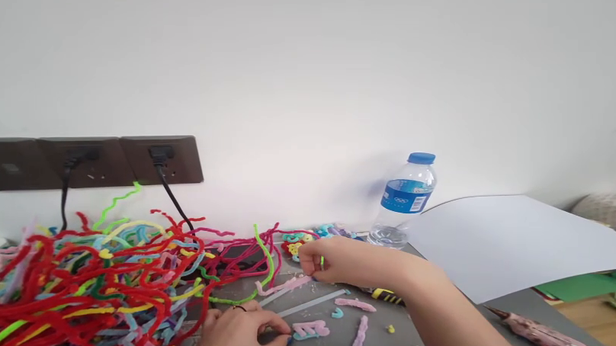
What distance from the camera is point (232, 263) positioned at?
1.020 feet

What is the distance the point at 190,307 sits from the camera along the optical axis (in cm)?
25.1

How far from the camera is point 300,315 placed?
0.905 ft

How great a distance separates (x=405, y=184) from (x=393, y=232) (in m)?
0.16

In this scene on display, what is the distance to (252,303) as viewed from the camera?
252 mm

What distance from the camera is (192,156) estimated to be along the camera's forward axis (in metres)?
0.29

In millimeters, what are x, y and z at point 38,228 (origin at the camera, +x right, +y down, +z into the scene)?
(-324, 86, 229)

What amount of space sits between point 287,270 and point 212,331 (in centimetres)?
16.8

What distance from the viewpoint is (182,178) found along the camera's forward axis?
30.4 cm

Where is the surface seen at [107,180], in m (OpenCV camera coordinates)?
(-0.259, 0.011, 0.274)

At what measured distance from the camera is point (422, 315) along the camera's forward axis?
0.587 feet

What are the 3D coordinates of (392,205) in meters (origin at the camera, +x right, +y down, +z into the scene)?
(0.126, 0.069, 0.383)

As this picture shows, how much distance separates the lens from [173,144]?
27.5cm

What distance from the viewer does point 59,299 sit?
14.3 cm
